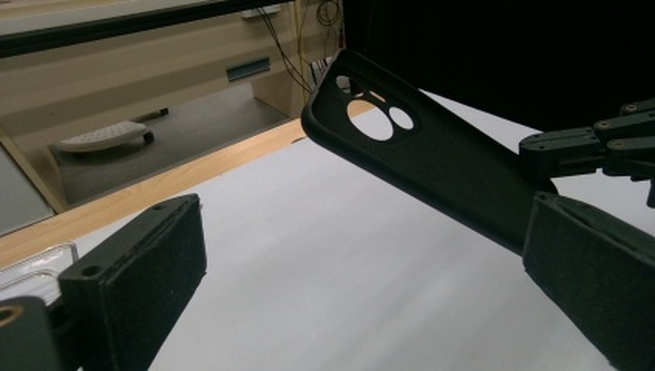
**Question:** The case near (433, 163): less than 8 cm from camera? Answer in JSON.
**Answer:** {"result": false}

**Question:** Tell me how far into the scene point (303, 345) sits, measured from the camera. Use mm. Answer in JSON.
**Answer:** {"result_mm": 258}

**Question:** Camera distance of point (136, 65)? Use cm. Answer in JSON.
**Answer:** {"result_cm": 122.4}

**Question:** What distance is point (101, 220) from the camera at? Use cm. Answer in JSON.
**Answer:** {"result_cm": 41.9}

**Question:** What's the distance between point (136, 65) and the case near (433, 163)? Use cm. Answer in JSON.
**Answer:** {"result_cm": 137.2}

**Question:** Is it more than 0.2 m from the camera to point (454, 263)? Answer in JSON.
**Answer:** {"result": true}

